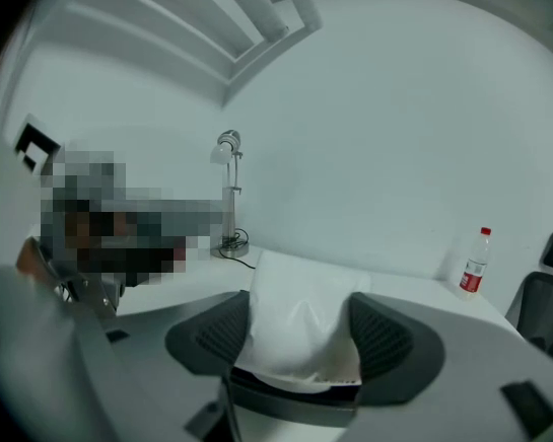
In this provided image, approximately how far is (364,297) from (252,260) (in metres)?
0.490

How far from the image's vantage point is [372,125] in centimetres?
41.2

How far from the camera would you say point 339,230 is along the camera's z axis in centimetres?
51.7

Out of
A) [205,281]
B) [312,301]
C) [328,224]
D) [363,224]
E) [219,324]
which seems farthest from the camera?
[328,224]

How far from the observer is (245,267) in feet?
1.592

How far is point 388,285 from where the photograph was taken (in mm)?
379

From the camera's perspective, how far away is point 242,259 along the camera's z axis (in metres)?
0.538

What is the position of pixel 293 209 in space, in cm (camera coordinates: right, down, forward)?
(6.7, -4.6, 59.4)

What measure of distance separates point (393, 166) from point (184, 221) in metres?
0.566

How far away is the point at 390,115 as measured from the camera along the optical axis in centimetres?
37.6

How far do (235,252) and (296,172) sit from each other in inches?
14.76

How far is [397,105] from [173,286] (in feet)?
2.893

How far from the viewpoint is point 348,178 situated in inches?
18.91

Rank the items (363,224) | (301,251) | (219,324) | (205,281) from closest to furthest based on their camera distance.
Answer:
(219,324)
(205,281)
(363,224)
(301,251)

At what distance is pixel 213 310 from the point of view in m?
0.065

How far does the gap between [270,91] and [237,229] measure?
65.2cm

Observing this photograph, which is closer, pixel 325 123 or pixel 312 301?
pixel 312 301

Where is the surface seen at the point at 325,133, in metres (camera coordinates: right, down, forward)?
(0.173, -0.324, 0.497)

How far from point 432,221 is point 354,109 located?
0.477 metres

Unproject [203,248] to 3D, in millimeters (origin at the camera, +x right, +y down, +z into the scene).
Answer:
(-292, 111, 589)

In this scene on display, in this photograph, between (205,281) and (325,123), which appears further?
(325,123)

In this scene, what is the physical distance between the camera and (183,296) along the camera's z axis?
1.040 ft

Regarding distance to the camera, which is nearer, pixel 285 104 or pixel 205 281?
pixel 205 281
